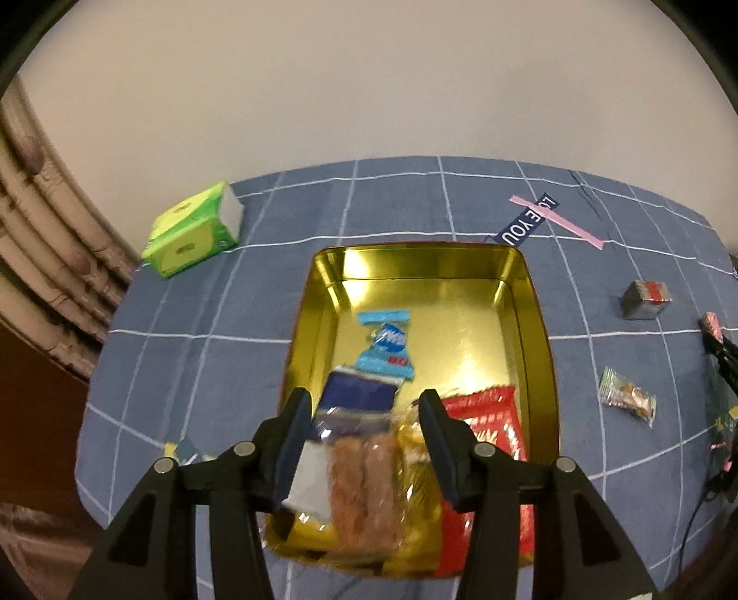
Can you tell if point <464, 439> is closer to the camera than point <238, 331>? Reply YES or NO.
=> YES
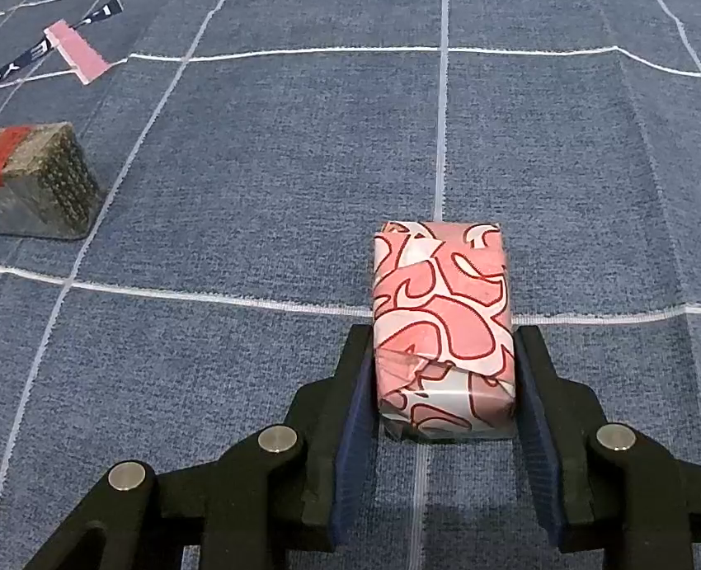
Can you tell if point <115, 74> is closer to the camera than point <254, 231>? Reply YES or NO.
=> NO
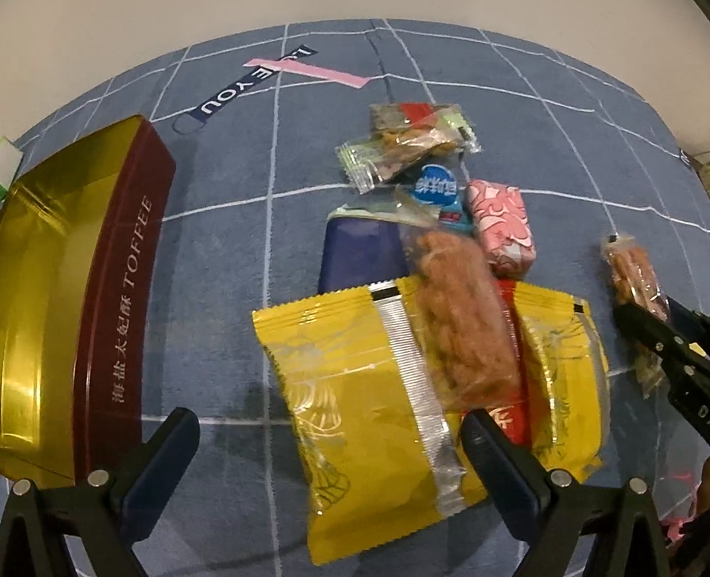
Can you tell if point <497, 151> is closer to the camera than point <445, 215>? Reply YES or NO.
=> NO
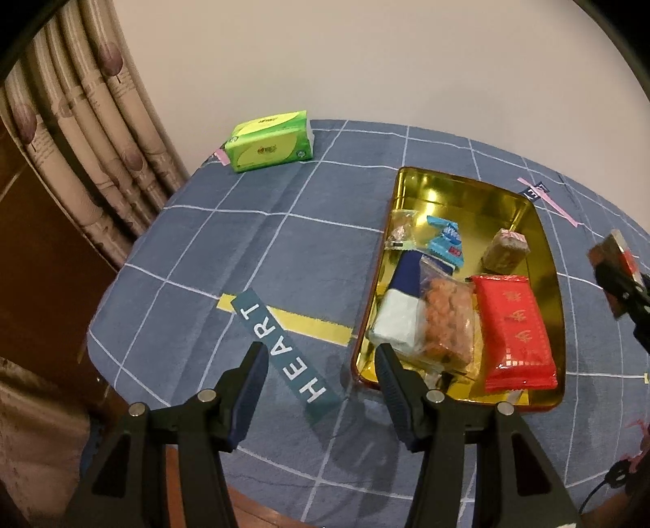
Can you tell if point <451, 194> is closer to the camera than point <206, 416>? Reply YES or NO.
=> NO
